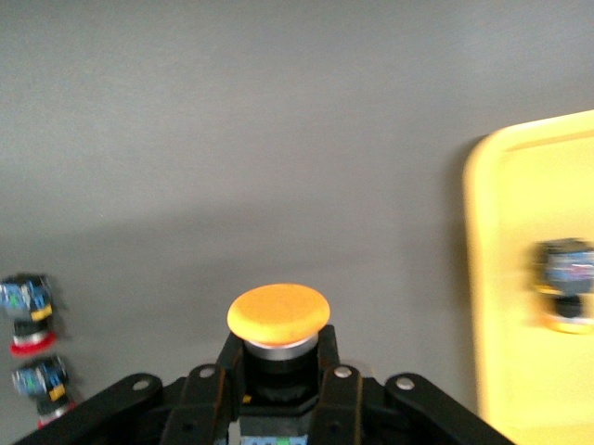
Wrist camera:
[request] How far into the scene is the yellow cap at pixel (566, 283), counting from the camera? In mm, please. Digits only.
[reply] 284
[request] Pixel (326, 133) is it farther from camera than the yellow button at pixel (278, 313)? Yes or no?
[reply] yes
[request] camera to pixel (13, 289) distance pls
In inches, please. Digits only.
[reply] 14.0
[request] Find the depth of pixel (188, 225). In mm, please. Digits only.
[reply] 343
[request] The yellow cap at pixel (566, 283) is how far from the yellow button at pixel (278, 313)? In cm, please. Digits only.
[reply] 26.5
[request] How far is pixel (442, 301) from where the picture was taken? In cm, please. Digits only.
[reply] 33.8
